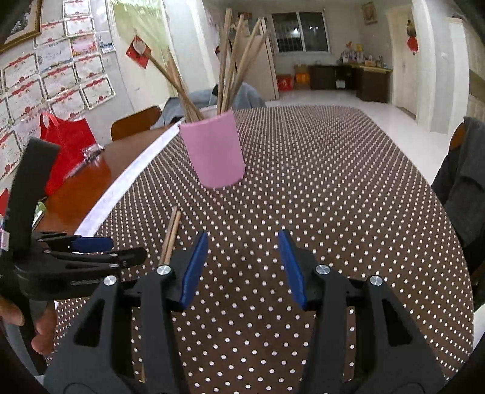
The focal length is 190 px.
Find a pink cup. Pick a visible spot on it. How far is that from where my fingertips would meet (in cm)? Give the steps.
Where the fingertips would meet: pixel (242, 240), depth ~ 12.9 cm
Pink cup: pixel (211, 140), depth ~ 25.1 cm
Forward = object depth - fingertip depth = 25.1 - 12.9 = 12.2 cm
Right of the fingertips ~ -4.2 cm
Down from the fingertips ~ -10.3 cm
Distance = sqrt(forward**2 + right**2 + down**2) = sqrt(12.2**2 + (-4.2)**2 + (-10.3)**2) = 16.5 cm
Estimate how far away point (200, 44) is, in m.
1.711
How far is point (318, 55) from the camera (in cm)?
336.0
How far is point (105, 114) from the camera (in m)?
1.008
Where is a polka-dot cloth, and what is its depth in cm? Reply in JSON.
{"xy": [326, 177], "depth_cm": 28.1}
